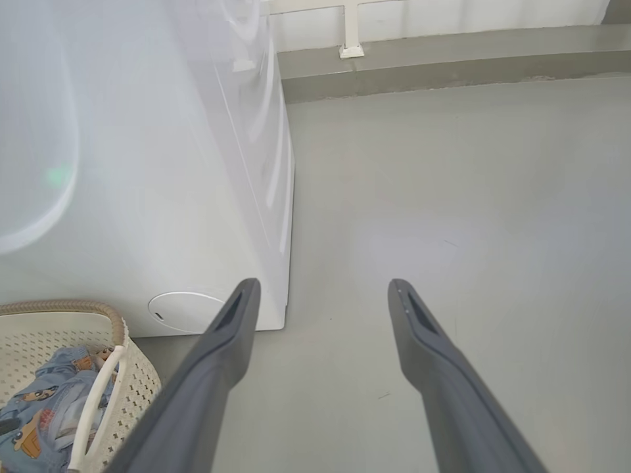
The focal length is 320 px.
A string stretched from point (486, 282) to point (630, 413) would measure 206 mm.
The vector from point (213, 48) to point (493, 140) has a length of 683 mm.
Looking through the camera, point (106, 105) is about 202 mm away.
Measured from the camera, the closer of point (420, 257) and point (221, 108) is point (221, 108).
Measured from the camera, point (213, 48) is 220 mm away.
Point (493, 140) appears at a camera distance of 716 mm.
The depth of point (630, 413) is 342 mm.
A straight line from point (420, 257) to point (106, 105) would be 452 mm long.
